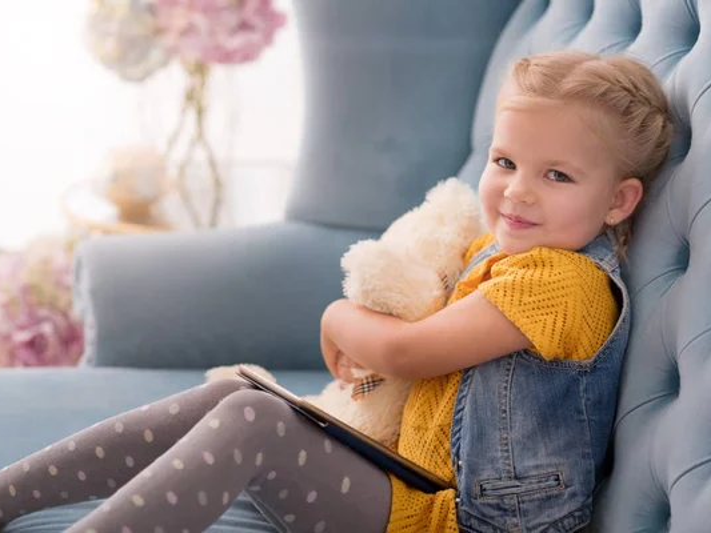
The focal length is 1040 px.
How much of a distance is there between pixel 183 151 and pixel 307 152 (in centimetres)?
113

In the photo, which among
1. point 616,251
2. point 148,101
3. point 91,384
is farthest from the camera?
point 148,101

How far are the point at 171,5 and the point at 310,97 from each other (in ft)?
1.63

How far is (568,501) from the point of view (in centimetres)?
113

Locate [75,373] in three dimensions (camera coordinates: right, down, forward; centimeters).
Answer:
(-43, 16, 160)

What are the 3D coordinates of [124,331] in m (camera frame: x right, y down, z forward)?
(-0.37, 0.10, 1.67)

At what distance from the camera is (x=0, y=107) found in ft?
8.67

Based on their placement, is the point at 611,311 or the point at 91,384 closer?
the point at 611,311

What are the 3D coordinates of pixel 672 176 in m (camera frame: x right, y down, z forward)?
(0.35, -0.10, 1.15)

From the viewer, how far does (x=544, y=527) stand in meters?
1.12

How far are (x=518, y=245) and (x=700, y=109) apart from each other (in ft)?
0.79

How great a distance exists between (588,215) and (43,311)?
136 centimetres

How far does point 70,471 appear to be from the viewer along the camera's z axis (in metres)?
1.16

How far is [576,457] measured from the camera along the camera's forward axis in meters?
1.13

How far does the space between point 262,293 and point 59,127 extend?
4.06ft

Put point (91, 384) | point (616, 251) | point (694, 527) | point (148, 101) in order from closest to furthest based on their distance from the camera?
point (694, 527) → point (616, 251) → point (91, 384) → point (148, 101)

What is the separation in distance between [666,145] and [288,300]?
30.0 inches

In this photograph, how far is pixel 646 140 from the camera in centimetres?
114

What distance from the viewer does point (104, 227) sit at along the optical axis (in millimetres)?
2227

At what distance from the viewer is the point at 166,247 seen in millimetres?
1732

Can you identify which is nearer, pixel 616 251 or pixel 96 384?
pixel 616 251

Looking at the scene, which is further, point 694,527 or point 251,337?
point 251,337

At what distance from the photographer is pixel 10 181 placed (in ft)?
8.90
